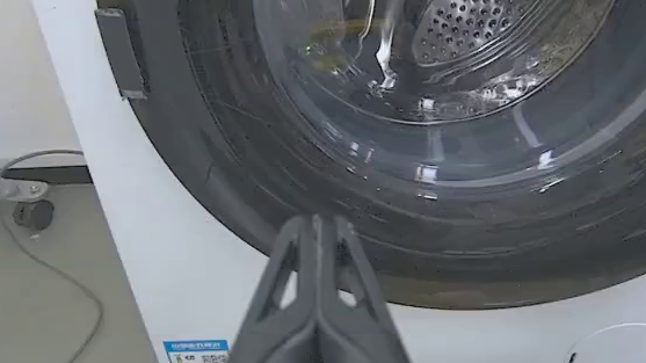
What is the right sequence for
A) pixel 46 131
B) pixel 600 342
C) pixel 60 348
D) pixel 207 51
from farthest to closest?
1. pixel 46 131
2. pixel 60 348
3. pixel 600 342
4. pixel 207 51

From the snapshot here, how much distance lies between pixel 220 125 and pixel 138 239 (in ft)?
0.541

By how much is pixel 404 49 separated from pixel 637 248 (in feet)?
0.789

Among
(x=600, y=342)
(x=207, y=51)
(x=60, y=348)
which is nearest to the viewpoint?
(x=207, y=51)

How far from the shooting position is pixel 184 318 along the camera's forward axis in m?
0.572

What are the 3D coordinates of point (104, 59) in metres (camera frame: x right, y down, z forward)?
(-0.160, -0.088, 0.414)

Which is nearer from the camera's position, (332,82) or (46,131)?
(332,82)

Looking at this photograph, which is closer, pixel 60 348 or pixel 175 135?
pixel 175 135

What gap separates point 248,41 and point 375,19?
0.335 feet

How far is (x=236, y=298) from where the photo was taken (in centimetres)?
55.3

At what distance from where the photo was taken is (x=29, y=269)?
938 millimetres

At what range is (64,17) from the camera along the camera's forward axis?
0.399 m

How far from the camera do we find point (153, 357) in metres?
0.760

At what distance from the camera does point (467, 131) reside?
0.494 m

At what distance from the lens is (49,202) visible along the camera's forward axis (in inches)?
41.20

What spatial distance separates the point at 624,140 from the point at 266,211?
0.280m

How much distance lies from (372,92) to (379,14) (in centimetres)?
6.5

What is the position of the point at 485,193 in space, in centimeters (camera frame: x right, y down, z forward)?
(13.3, 1.0, 46.8)

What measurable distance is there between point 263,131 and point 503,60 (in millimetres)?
206

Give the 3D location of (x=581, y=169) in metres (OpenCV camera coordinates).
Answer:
(0.199, -0.009, 0.435)

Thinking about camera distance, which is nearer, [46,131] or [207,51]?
[207,51]

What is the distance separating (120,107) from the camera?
0.435 metres

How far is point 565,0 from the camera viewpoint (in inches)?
17.13
